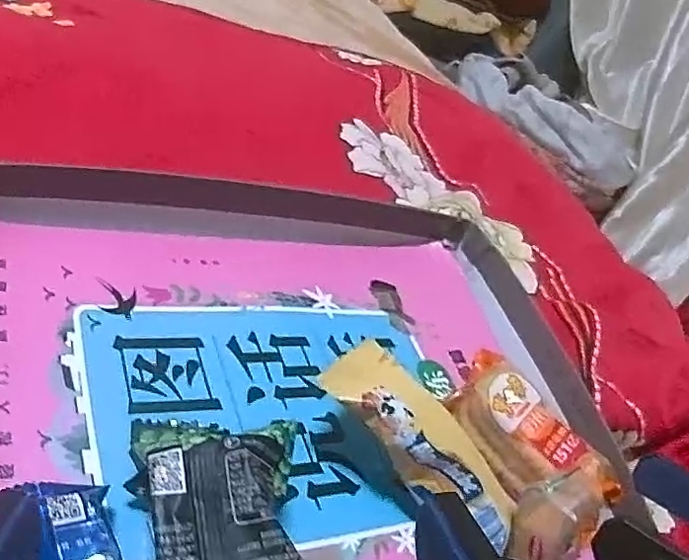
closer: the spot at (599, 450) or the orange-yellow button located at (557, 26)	Not found
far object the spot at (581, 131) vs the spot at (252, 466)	The spot at (581, 131)
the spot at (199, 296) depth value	26.9 cm
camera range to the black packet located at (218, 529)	14.8 cm
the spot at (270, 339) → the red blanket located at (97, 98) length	21.4 cm
